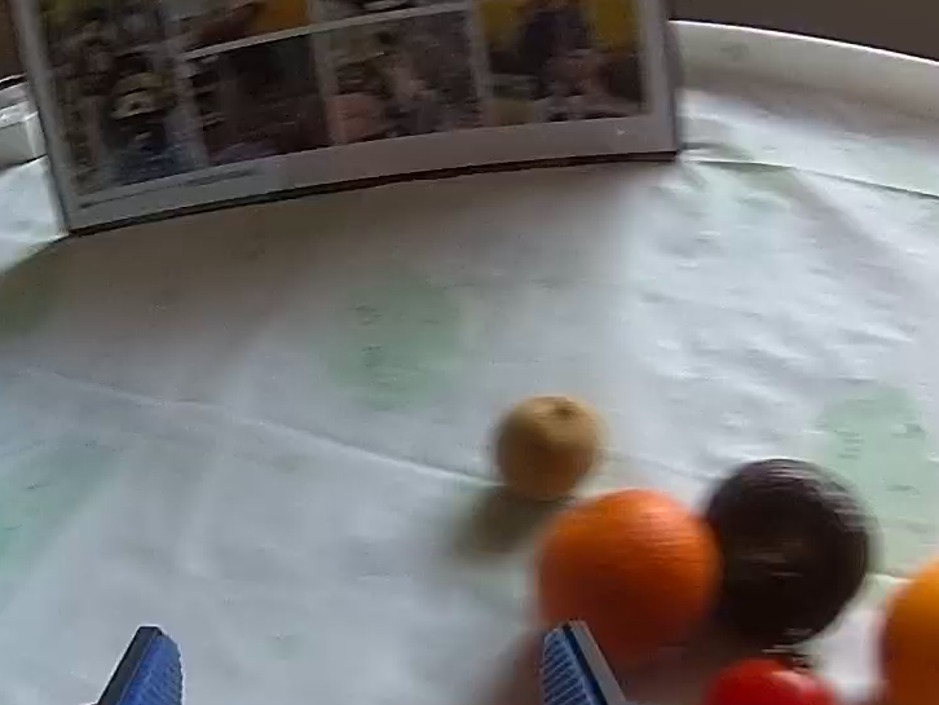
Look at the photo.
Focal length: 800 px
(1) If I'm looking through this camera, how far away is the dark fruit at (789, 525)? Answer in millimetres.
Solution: Roughly 149 millimetres from the viewpoint.
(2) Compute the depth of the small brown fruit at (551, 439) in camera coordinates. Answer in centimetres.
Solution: Roughly 18.6 centimetres.
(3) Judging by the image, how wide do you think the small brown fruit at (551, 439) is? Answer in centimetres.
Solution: I'd estimate 2.6 centimetres.
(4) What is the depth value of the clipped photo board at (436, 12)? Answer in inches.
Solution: The clipped photo board at (436, 12) sits about 11.5 inches away.
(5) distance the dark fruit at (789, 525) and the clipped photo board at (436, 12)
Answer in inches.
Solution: That's roughly 9.7 inches.
